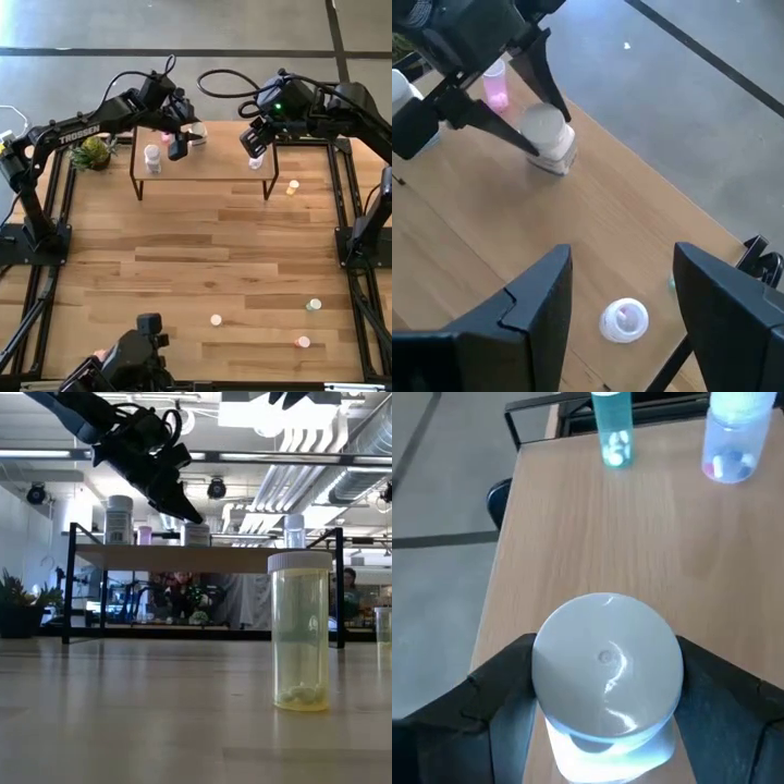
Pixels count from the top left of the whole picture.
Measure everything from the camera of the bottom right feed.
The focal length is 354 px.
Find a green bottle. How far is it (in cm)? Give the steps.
Pixel: (612, 430)
Edges: (598, 430), (632, 428)
Span in the image = √((632 − 598)² + (430 − 428)²) = 34 px
True span ≈ 2.3 cm
Distance = focal length × true span / span in the image = 354 × 2.3 / 34 = 23.9 cm
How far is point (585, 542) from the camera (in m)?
0.22
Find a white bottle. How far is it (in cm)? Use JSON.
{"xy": [606, 680], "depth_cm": 8.6}
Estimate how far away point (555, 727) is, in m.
0.09
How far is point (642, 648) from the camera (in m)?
0.09
